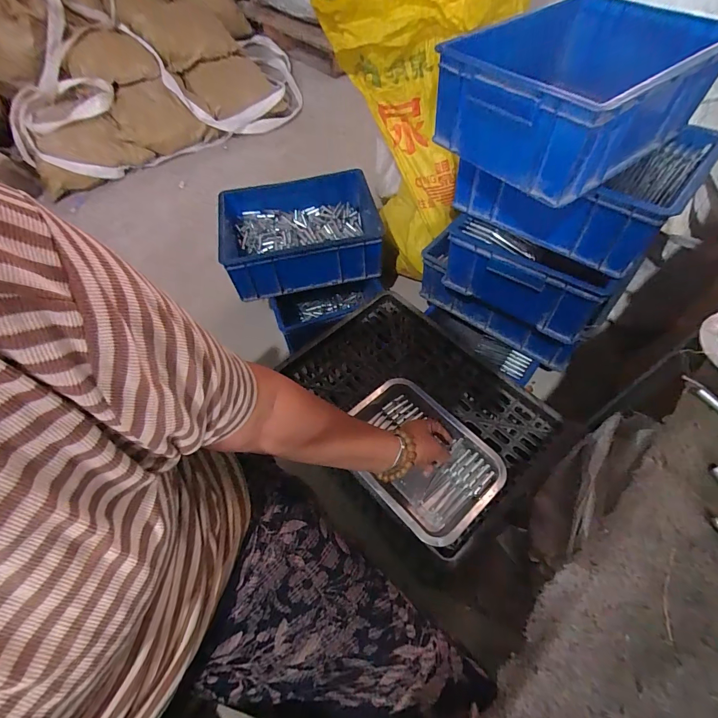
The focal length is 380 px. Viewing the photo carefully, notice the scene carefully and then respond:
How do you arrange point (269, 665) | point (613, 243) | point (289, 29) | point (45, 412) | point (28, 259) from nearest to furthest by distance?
1. point (28, 259)
2. point (45, 412)
3. point (269, 665)
4. point (613, 243)
5. point (289, 29)

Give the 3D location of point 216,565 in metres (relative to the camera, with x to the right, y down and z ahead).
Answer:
(-0.137, 0.199, 0.362)

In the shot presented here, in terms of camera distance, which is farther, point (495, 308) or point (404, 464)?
point (495, 308)

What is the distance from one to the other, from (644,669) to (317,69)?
2.849 metres

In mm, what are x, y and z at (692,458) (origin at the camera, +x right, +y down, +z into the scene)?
(267, 80, 301)

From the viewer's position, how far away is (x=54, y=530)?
0.680ft

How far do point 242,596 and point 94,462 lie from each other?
9.66 inches

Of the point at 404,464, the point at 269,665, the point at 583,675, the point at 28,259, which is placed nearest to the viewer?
the point at 28,259

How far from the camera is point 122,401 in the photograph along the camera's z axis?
0.712 feet

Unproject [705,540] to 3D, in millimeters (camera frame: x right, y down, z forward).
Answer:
(248, 130, 269)

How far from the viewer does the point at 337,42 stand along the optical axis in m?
0.774

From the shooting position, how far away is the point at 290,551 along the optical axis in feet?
1.340

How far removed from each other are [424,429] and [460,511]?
0.473 ft

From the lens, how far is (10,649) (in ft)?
0.661

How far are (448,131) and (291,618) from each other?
67.3cm

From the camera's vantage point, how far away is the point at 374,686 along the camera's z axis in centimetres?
34.4

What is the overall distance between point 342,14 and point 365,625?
100.1cm

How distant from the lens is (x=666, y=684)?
228 millimetres

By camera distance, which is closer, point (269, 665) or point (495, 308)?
point (269, 665)

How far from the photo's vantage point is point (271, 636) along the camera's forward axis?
373 millimetres

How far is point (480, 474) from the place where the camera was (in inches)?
24.25

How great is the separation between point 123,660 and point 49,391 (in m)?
0.238

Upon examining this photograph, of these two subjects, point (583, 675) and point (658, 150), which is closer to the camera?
point (583, 675)
